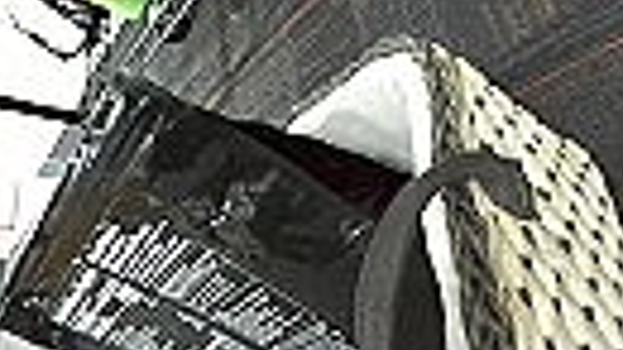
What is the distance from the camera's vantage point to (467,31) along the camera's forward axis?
1.413 ft

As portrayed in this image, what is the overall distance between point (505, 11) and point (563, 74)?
8.9cm

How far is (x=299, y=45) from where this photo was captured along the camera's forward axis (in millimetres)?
651

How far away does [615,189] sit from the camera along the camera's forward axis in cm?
31.5

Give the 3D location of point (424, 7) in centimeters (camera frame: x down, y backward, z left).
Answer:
(-18.9, -47.7, -12.6)

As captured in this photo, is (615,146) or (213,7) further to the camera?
(213,7)

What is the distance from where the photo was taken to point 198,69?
932 mm

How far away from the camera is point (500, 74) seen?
397 mm

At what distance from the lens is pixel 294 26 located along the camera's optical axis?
2.190 ft

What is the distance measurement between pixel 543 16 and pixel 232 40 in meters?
0.590

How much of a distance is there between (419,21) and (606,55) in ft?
0.654

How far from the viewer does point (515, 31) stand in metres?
0.392

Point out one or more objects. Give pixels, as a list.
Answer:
- basket (543,218)

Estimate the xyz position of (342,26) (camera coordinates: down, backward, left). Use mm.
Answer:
(-204, -580, -42)

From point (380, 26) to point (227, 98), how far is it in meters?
0.376

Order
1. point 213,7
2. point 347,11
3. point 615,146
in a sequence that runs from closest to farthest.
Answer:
point 615,146 < point 347,11 < point 213,7

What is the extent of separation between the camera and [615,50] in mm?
328
